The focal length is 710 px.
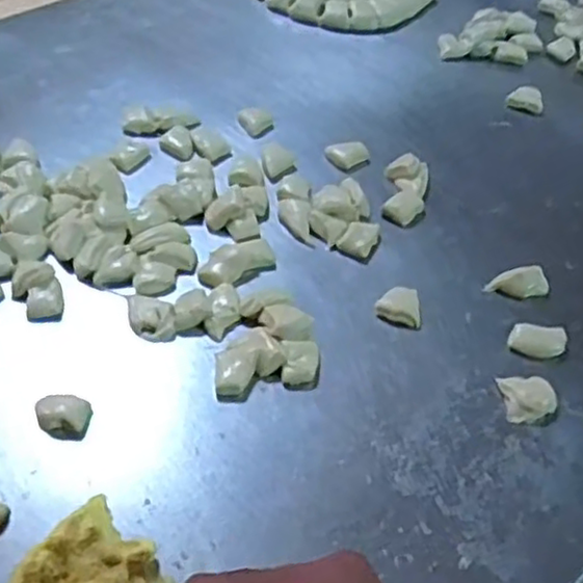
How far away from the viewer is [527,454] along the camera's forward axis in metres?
0.589

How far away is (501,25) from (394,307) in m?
0.634

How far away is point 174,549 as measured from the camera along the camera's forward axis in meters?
0.507

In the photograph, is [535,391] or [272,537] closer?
[272,537]

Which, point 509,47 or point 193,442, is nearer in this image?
point 193,442

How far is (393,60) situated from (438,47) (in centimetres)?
7.5

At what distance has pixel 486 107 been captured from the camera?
978 mm

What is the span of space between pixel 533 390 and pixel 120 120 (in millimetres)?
583

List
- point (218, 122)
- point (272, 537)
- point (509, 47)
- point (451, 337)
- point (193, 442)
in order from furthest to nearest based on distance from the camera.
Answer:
1. point (509, 47)
2. point (218, 122)
3. point (451, 337)
4. point (193, 442)
5. point (272, 537)

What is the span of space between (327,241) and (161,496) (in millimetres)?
326

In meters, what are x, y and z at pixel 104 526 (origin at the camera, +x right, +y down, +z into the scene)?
(-0.134, 0.168, 0.501)

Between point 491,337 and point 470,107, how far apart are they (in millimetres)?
419

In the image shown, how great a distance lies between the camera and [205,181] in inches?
31.57

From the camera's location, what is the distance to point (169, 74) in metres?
0.983

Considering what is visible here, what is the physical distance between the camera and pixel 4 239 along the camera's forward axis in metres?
0.700

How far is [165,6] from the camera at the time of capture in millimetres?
1136

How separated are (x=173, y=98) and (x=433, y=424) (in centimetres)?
56.7

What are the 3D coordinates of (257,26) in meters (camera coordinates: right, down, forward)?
(-0.054, -0.410, 1.110)

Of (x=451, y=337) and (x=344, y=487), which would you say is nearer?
(x=344, y=487)

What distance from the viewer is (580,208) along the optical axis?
0.840 m

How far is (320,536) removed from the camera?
520 millimetres

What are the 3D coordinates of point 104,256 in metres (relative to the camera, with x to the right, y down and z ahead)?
(-0.183, -0.034, 0.691)

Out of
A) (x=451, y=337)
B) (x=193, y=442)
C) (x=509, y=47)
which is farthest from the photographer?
(x=509, y=47)
